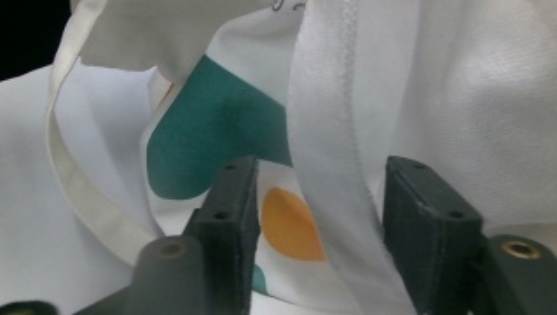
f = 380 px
- Say the depth of the strap near (337, 172). [millimetres] Use a full sentence.
- The range from the camera to the strap near (337, 172) is 90 mm.
- Say the depth of the point at (247, 32). [millimetres] Use a full sentence.
- The range from the camera to the point at (247, 32) is 196 mm.
- Say the depth of the point at (295, 275). [millimetres] Use a full sentence.
- The range from the camera to the point at (295, 275) is 225 mm.
